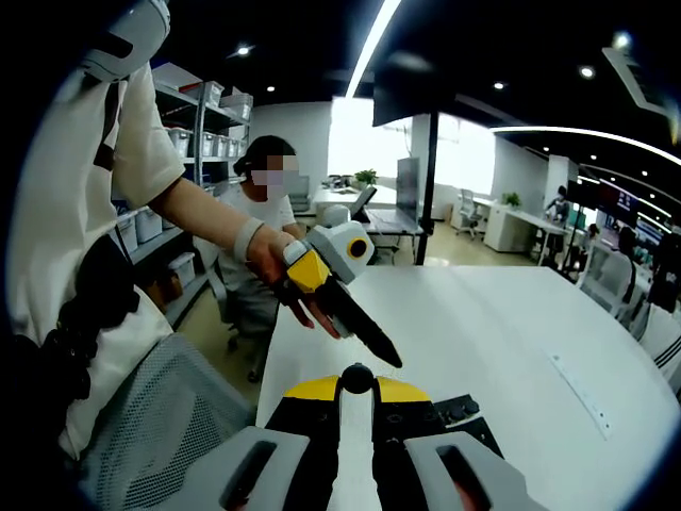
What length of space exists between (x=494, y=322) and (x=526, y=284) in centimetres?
35.2

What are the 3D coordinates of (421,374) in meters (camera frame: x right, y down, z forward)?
(0.118, 0.175, 0.337)

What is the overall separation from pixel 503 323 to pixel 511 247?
12.996ft

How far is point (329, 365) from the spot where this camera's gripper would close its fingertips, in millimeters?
249

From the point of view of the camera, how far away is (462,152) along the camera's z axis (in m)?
4.055

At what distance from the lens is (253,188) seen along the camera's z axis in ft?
2.542

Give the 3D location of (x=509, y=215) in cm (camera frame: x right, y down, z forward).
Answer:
(273.0, -93.7, 313.8)

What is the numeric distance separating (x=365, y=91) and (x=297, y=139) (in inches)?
65.76

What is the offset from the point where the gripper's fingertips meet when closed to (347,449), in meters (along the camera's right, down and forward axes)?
(-0.009, 0.165, 0.092)

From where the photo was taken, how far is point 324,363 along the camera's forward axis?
355mm

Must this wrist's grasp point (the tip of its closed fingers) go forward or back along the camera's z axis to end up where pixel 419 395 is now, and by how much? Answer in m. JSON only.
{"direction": "back", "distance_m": 0.042}

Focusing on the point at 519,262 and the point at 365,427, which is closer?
the point at 365,427

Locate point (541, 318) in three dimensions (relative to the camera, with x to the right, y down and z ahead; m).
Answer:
(0.538, 0.140, 0.461)

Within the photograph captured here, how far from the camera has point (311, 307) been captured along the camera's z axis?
11.12 inches

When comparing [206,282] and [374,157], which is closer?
[206,282]

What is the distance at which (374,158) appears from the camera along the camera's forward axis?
3991 millimetres

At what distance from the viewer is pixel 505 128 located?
3389 millimetres

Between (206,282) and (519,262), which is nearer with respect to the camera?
(206,282)

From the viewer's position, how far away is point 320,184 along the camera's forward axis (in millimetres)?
4010

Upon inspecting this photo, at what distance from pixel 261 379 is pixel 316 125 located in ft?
13.883

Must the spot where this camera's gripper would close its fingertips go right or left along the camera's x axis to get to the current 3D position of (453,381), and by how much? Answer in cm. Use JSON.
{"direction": "right", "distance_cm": 16.8}

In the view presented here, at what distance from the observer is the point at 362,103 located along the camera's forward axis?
3.502m

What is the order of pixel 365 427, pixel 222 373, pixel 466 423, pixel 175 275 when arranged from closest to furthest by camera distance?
pixel 466 423 < pixel 365 427 < pixel 222 373 < pixel 175 275

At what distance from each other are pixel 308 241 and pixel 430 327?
0.326 m

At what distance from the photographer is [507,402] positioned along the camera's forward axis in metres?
0.260

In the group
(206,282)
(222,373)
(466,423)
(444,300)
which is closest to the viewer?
(466,423)

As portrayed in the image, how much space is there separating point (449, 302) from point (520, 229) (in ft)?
13.285
